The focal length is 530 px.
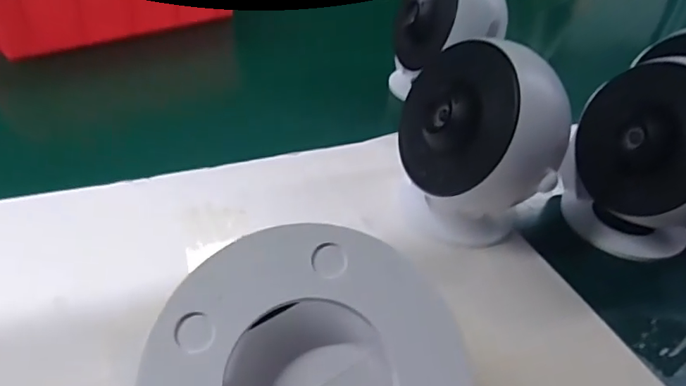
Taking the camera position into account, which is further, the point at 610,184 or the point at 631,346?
the point at 610,184

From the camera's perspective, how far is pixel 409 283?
6.34 inches

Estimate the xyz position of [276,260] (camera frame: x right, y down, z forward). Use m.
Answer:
(-0.019, 0.020, 0.155)

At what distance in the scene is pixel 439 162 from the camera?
1.158ft

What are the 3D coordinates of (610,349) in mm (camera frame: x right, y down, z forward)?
(161, 95, 320)

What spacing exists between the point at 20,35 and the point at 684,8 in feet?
3.792

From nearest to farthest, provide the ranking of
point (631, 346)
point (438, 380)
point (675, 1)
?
point (438, 380), point (631, 346), point (675, 1)

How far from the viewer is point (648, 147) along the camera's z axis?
347 mm

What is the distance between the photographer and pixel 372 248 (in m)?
0.162

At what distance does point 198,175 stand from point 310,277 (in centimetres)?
28.3

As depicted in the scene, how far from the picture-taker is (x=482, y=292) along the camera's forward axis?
0.360 meters

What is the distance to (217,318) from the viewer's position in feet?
0.486

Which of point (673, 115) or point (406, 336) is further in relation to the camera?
point (673, 115)

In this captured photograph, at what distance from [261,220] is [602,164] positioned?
246 mm

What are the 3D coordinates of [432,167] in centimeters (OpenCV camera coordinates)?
(6.1, -1.7, 35.7)

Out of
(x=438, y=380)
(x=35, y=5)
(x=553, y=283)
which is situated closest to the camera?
(x=438, y=380)

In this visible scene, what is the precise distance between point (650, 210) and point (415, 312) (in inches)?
10.37

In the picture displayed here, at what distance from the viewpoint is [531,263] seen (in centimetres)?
37.5

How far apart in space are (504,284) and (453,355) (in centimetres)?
22.4

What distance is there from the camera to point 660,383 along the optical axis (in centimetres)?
30.4

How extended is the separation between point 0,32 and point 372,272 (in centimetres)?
54.0

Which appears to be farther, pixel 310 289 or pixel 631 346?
pixel 631 346

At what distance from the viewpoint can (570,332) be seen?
332mm
